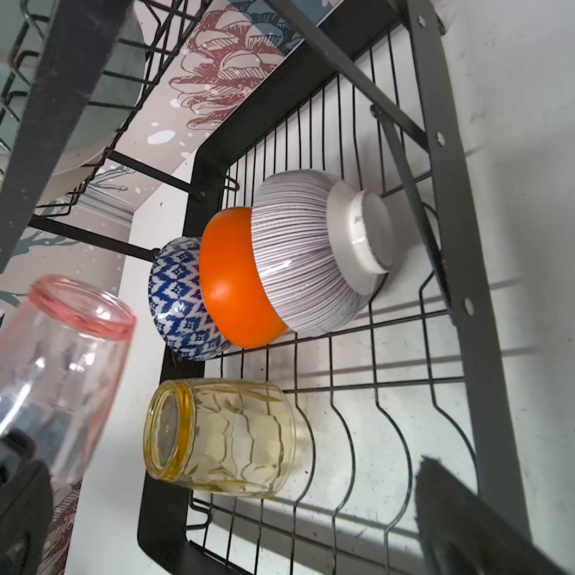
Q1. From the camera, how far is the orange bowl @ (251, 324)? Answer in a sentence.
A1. Looking through the camera, the orange bowl @ (251, 324) is about 27.1 cm away.

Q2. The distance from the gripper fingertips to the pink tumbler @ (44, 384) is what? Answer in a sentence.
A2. The distance separating the pink tumbler @ (44, 384) from the fingertips is 13.7 cm.

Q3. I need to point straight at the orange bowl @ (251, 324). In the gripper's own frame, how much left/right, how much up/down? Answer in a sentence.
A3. The alignment correction needed for the orange bowl @ (251, 324) in the tool frame is 1.6 cm right and 6.9 cm down.

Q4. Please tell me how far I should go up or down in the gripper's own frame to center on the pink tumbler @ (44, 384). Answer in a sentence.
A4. The up/down offset of the pink tumbler @ (44, 384) from the tool axis, in the gripper's own frame, is 4.9 cm down.

